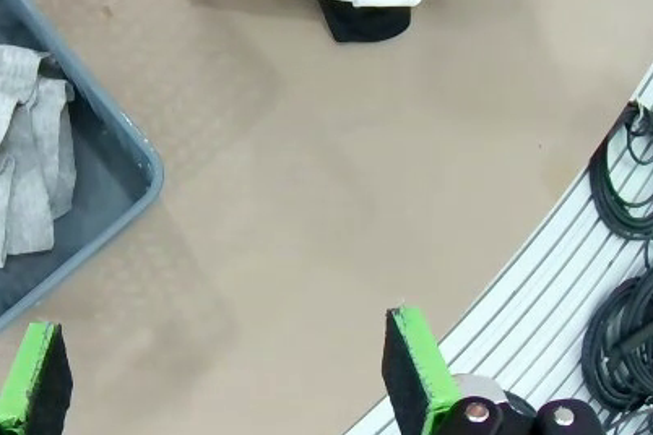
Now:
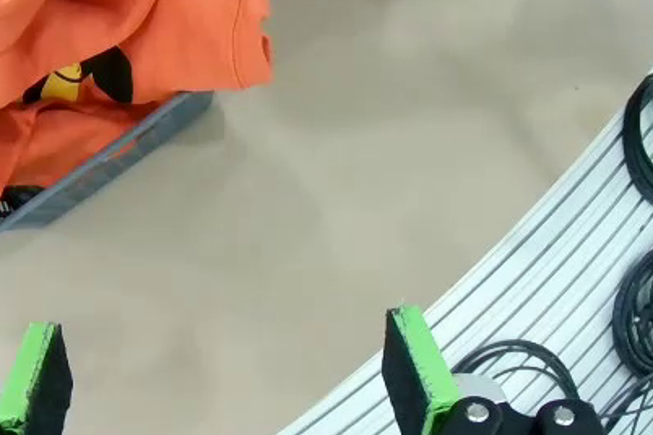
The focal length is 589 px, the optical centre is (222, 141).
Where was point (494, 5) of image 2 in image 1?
[452, 64]
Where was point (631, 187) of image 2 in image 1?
[598, 223]
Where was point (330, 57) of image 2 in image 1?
[276, 139]
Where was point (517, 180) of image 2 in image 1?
[478, 252]
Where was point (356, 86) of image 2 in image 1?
[305, 169]
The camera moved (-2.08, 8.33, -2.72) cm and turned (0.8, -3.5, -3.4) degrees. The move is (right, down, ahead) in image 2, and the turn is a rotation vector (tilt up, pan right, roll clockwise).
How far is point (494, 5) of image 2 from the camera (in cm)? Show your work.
Match in image 1: (452, 64)
Lens distortion: too large to triangulate
Depth: about 52.8 cm
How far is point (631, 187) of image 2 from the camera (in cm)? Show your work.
Match in image 1: (598, 223)
Lens distortion: too large to triangulate
Depth: about 64.6 cm
